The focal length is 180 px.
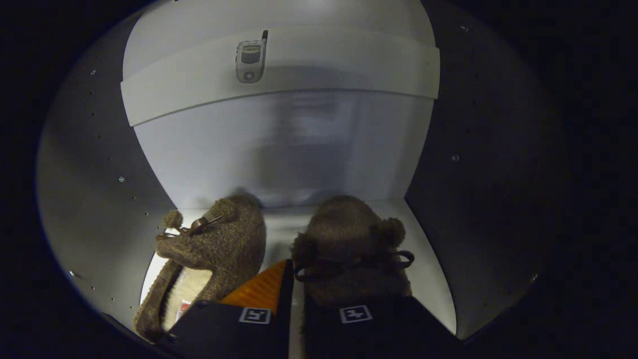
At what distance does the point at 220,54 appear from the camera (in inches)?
4.24

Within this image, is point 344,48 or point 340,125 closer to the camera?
point 344,48

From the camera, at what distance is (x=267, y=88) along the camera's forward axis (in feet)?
0.456

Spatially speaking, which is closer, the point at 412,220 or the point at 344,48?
the point at 344,48

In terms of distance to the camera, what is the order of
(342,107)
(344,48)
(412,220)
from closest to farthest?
1. (344,48)
2. (342,107)
3. (412,220)

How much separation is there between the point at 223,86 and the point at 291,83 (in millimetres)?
61

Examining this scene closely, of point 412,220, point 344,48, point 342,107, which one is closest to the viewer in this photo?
point 344,48

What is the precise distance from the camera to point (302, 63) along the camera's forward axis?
12.7cm

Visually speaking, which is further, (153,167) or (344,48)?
(153,167)

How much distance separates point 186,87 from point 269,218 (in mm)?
196

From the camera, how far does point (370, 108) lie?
0.159 metres

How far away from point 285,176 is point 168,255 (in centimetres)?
15.3

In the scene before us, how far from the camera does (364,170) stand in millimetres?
211

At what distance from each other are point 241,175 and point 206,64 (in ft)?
0.478

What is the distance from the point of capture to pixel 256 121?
159 millimetres

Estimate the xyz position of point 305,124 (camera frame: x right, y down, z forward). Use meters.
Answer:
(-0.012, -0.060, 0.167)

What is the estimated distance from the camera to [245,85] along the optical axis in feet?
0.438

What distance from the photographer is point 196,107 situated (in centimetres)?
13.8

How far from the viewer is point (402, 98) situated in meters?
0.152

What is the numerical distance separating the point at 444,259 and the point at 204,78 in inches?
12.48

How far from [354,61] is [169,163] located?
0.241 m

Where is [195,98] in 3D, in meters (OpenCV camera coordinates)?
(-0.115, -0.090, 0.131)

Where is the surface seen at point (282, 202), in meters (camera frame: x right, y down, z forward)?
(-0.048, 0.035, 0.235)
